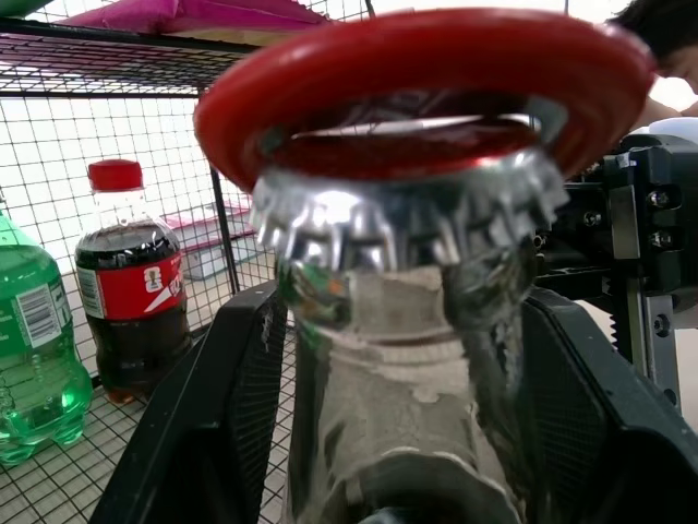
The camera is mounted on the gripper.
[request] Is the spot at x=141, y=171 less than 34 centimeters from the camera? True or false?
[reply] true
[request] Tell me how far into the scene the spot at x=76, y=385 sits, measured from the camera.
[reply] 26.6 centimeters
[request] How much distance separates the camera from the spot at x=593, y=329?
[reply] 7.0 centimeters
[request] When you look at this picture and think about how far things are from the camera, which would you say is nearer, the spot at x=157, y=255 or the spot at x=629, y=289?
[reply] the spot at x=629, y=289
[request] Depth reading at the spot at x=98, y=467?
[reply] 24.1 centimeters
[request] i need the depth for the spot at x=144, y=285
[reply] 27.4 centimeters
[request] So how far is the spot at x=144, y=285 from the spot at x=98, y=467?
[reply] 10.8 centimeters
